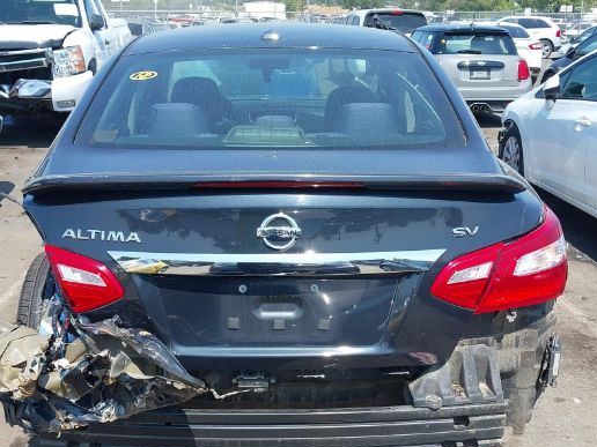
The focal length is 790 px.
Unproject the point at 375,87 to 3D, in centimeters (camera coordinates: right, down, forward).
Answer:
(33, -59, 347)

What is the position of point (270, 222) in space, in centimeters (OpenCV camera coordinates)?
(-9, 0, 249)

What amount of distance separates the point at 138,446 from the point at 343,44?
2.12 metres

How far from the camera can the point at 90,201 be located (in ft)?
8.47

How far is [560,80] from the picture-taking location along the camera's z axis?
7.23m

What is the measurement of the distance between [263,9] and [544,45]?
80.0 ft

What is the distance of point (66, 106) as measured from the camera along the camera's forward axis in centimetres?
980

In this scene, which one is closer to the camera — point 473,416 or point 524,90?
point 473,416

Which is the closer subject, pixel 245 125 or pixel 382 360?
pixel 382 360

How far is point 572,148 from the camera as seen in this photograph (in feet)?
21.8

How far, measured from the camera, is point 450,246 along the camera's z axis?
2.54 metres

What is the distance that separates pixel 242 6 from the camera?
159ft

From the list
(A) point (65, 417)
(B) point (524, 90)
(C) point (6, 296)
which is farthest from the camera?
(B) point (524, 90)

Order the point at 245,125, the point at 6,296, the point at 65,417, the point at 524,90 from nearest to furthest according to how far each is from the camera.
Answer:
the point at 65,417, the point at 245,125, the point at 6,296, the point at 524,90

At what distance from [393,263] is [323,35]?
5.84 feet

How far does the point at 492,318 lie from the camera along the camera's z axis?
2.67 metres

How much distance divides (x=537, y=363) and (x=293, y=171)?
1.15m

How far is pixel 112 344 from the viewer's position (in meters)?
2.46

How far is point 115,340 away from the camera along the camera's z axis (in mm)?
2453

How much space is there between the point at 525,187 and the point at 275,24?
200cm

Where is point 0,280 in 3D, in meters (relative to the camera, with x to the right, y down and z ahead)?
(-2.18, 0.41, 5.70)

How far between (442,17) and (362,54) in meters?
39.2

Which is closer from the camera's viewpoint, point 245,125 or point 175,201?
point 175,201
